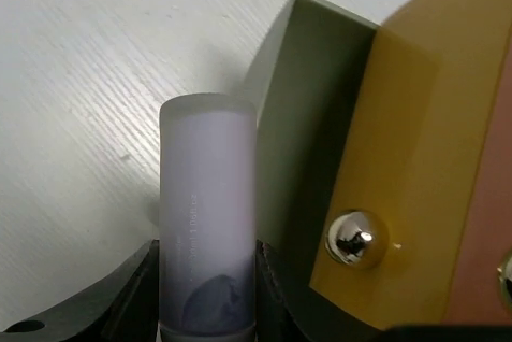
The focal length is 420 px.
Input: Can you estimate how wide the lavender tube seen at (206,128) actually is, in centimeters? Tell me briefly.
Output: The real-world width of the lavender tube seen at (206,128) is close to 2.9 cm.
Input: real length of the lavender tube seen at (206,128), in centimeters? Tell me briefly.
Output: The real-world length of the lavender tube seen at (206,128) comes to approximately 7.0 cm.
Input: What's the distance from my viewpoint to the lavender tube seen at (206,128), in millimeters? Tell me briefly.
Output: The estimated depth of the lavender tube seen at (206,128) from the camera is 122 mm.
